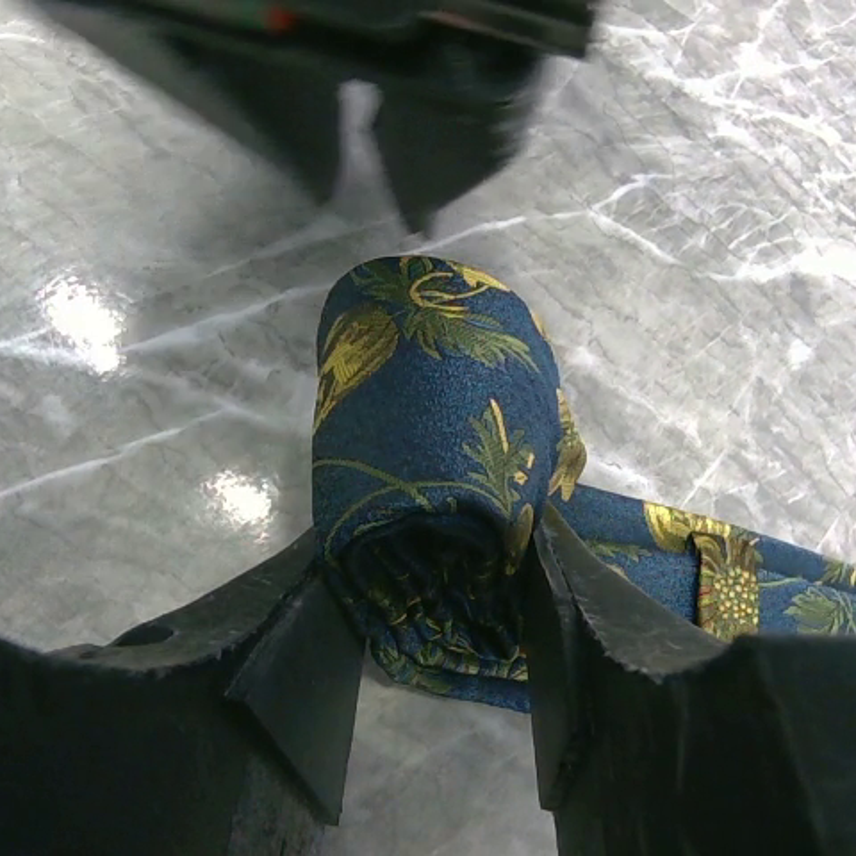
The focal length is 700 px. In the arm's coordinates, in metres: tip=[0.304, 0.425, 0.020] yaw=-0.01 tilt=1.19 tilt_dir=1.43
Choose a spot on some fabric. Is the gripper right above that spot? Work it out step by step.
Fabric: at (446, 437)
Going straight down, the gripper lands at: (445, 511)
Error right in the picture ≈ -0.015 m
Error up in the picture ≈ 0.001 m
Picture right, in the arm's axes = (cos(yaw), sin(yaw)) = (cos(-0.01), sin(-0.01)) = (1.000, -0.010)
Picture up, in the arm's axes = (-sin(yaw), cos(yaw)) = (0.010, 1.000)
Move = error right × picture right + error up × picture up = -0.015 × (1.000, -0.010) + 0.001 × (0.010, 1.000) = (-0.015, 0.001) m
Target = tip + move = (0.304, 0.425) + (-0.015, 0.001) = (0.289, 0.426) m
Length of the move = √((-0.015)² + 0.001²) = 0.015 m
Lined up (within 0.02 m)? 0.015 < 0.02, so yes
